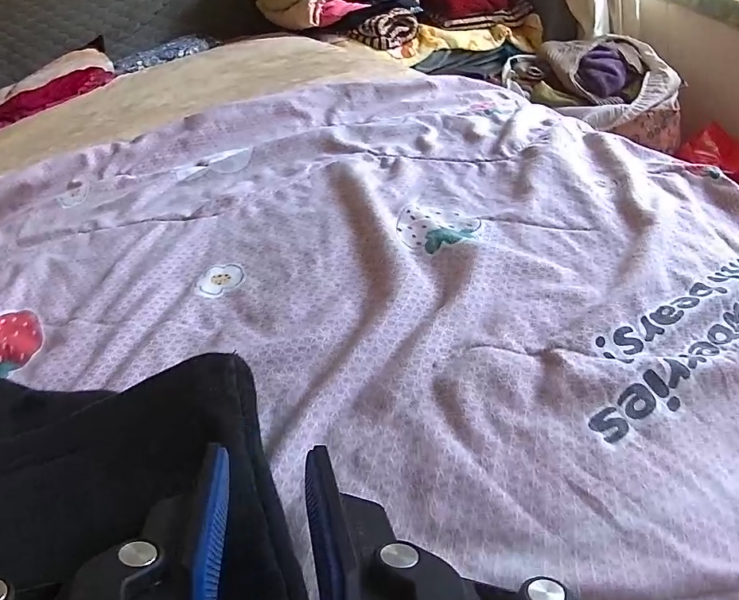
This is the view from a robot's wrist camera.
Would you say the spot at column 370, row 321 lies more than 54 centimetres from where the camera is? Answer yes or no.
no
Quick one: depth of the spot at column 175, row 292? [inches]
10.6 inches
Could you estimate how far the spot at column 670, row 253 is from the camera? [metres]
0.259 metres
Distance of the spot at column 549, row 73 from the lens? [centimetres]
125.7 centimetres
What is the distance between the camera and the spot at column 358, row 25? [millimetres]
1292 millimetres
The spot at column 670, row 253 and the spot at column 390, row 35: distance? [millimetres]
1268 millimetres
